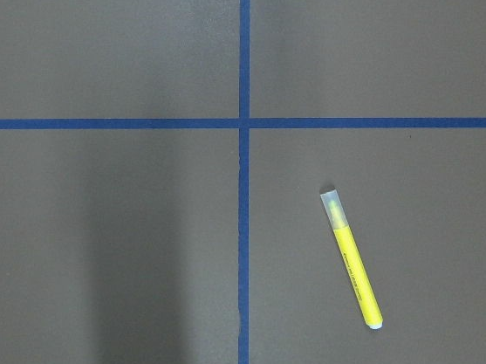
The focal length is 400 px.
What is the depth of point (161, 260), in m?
0.394
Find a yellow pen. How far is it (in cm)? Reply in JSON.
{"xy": [335, 212], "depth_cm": 38.1}
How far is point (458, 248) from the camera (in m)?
0.384
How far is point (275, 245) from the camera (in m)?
0.390
